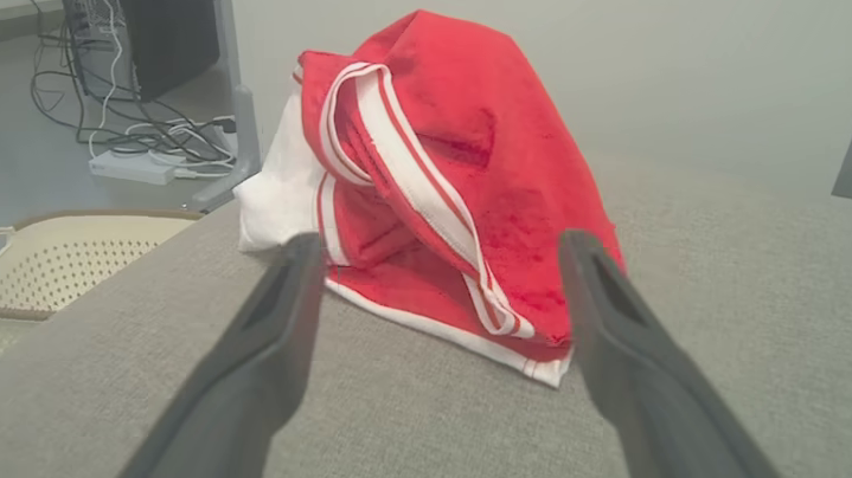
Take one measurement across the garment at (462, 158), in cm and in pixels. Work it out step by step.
Actual size: about 15.8 cm
Edges: (387, 320), (516, 45)
Size in pixels = sqrt((516 - 387)^2 + (320 - 45)^2) = 304 px
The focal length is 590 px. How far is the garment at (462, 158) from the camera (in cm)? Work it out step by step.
Distance = focal length * actual size / size in pixels = 590 * 15.8 / 304 = 30.7 cm
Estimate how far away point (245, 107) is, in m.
1.086
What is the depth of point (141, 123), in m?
1.697
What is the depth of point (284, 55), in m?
0.999
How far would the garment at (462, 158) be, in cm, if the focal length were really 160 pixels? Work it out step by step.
Distance = focal length * actual size / size in pixels = 160 * 15.8 / 304 = 8.3 cm
